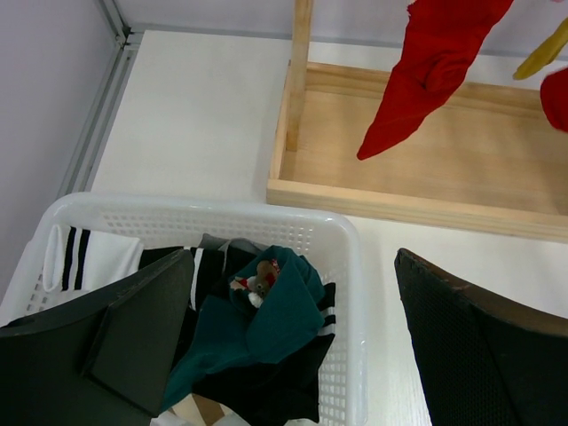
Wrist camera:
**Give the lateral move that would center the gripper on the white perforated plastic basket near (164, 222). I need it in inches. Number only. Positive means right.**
-5.8

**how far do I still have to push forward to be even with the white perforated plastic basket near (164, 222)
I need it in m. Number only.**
0.169

